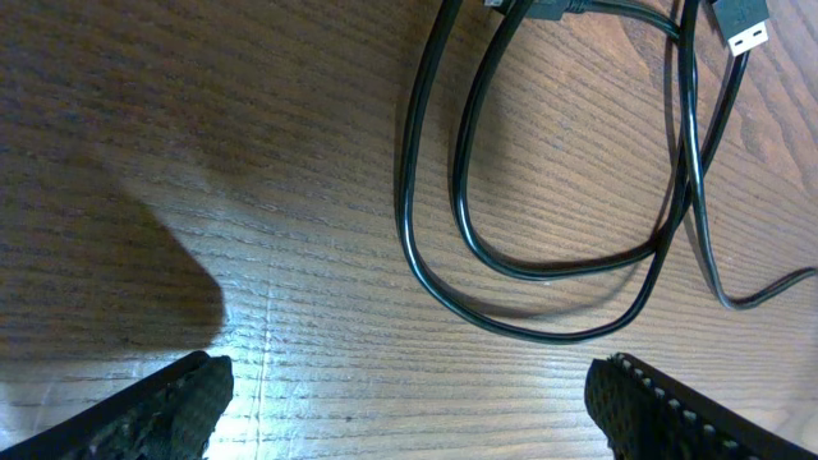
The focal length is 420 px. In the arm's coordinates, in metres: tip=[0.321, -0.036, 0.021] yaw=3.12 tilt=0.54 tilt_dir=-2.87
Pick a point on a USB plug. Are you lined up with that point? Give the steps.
USB plug: at (736, 18)
Where the gripper would land: (352, 314)
Offset right in the picture ≈ 0.161 m
Offset up in the picture ≈ 0.093 m
Picture right, in the arm's axes = (cos(yaw), sin(yaw)) = (cos(3.12), sin(3.12)) = (-1.000, 0.022)
Picture up, in the arm's axes = (-sin(yaw), cos(yaw)) = (-0.022, -1.000)
Move = offset right × picture right + offset up × picture up = 0.161 × (-1.000, 0.022) + 0.093 × (-0.022, -1.000) = (-0.163, -0.089) m
Target = tip + move = (0.321, -0.036) + (-0.163, -0.089) = (0.158, -0.125) m
Distance to move = √((-0.163)² + (-0.089)²) = 0.186 m
Lined up (within 0.02 m)? 0.186 ≥ 0.02, so no
